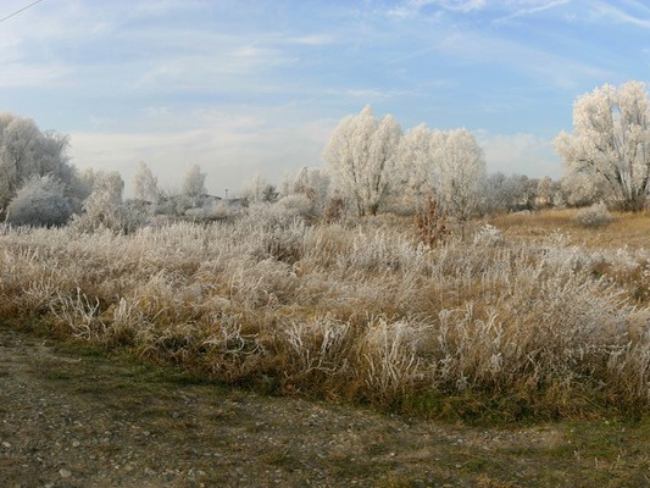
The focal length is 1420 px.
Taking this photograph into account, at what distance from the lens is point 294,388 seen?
6997 millimetres

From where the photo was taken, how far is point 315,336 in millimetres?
7533

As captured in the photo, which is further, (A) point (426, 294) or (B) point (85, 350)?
(A) point (426, 294)

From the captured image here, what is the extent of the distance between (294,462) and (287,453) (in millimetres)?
140

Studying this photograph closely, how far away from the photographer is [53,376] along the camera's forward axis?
708 centimetres

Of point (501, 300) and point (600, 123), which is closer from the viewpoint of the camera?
point (501, 300)

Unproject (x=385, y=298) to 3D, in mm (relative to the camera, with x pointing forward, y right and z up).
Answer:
(9351, 290, -326)

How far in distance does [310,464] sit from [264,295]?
338 cm

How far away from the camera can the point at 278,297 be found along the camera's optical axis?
9.66 m

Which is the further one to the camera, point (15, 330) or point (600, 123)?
point (600, 123)

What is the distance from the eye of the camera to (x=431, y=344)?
25.0ft

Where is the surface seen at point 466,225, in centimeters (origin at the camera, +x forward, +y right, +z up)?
(3095, 239, 37)

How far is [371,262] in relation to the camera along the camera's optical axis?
1528 centimetres

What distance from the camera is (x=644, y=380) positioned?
735 centimetres

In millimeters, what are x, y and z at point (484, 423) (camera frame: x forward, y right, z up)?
(6703, 587, -756)

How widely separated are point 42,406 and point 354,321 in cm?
219

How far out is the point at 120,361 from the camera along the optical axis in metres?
7.52

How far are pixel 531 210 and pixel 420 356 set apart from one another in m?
42.8

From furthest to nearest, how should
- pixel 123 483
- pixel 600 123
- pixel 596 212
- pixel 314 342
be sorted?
pixel 600 123, pixel 596 212, pixel 314 342, pixel 123 483

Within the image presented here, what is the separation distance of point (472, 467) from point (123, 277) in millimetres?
4193

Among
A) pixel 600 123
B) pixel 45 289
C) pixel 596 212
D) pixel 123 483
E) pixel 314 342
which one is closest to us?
pixel 123 483

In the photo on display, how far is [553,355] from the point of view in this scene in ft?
24.7

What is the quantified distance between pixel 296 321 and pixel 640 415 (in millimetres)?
1606
